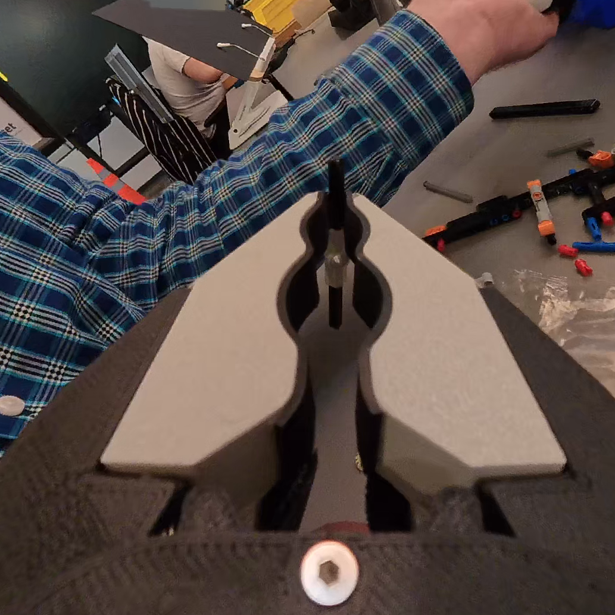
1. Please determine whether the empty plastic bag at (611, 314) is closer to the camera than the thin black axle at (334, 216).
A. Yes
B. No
B
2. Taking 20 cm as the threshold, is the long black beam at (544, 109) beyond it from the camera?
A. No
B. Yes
B
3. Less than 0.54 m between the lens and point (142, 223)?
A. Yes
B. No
A
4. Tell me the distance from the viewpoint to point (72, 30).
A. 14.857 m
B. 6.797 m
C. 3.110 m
C
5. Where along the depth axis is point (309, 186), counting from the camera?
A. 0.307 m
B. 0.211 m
A
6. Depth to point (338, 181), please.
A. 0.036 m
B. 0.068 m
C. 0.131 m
C
